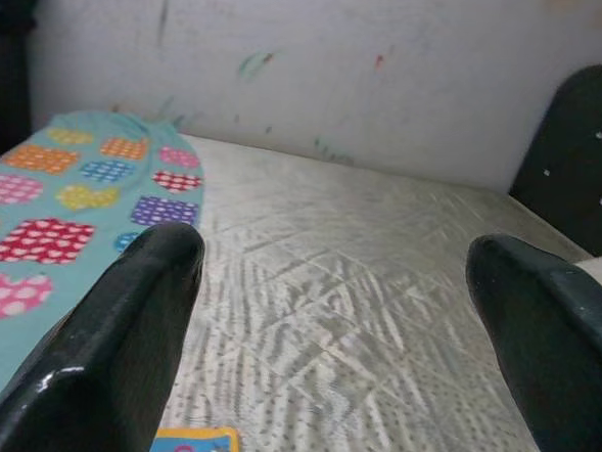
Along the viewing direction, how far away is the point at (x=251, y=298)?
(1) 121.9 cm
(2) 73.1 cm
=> 2
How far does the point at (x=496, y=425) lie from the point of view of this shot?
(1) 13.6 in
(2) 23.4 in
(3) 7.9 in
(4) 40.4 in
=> 2
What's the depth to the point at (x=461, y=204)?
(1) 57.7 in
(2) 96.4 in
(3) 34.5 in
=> 1
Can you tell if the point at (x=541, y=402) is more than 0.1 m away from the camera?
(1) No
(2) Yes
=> 1
